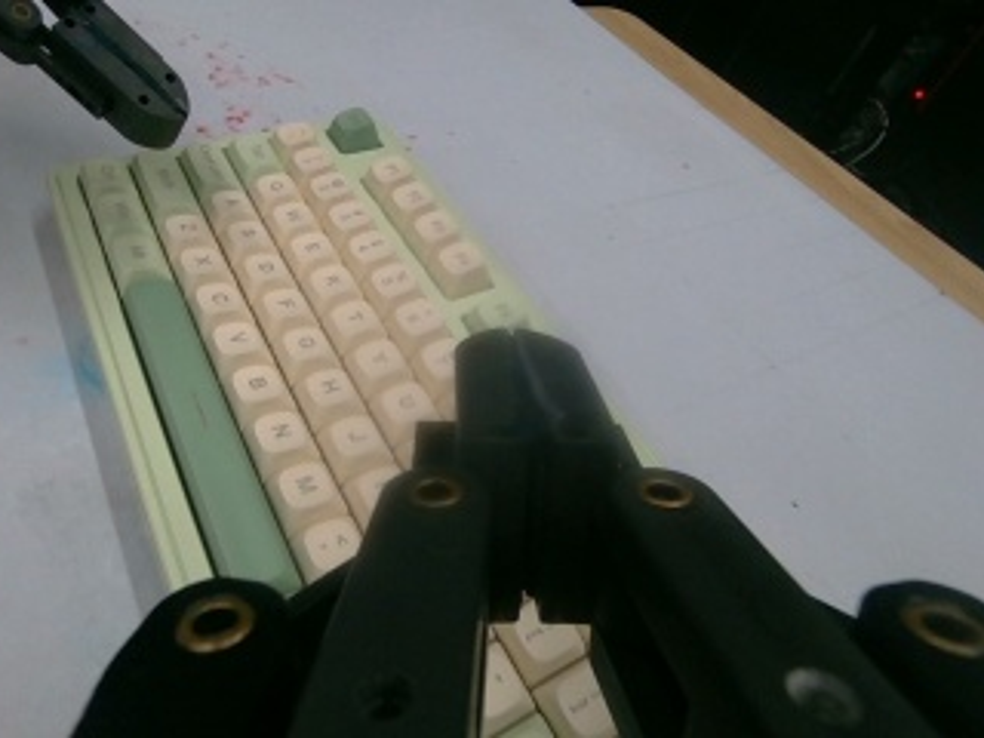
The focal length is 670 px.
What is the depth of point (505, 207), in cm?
33.7
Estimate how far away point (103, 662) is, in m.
0.17
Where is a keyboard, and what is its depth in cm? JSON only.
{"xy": [287, 272], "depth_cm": 23.3}
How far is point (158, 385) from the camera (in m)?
0.20
